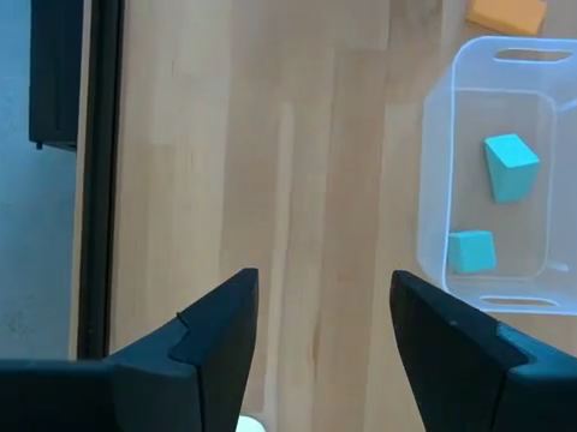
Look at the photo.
### Depth to pixel 368,186, please.
[A] 36 cm [B] 24 cm
[A] 36 cm

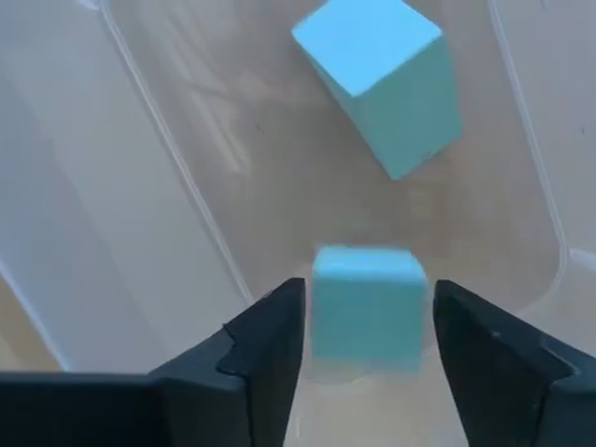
### Depth to pixel 130,236, please.
[A] 56 cm [B] 109 cm [C] 15 cm [D] 29 cm
[C] 15 cm

